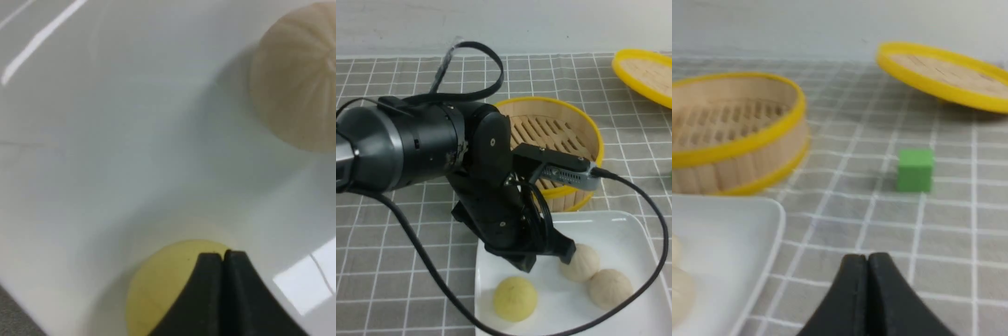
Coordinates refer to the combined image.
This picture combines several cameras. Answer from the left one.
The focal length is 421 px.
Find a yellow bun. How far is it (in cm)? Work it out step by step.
Position in the image: (162, 284)
Edge pixels: (126, 318), (202, 240)
Size in pixels = √((202 - 126)² + (318 - 240)²) = 109 px
Real size ≈ 4.3 cm
Distance from the camera = focal length × real size / size in pixels = 421 × 4.3 / 109 = 16.6 cm
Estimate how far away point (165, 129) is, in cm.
16.4
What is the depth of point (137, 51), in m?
0.15
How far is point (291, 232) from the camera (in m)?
0.18
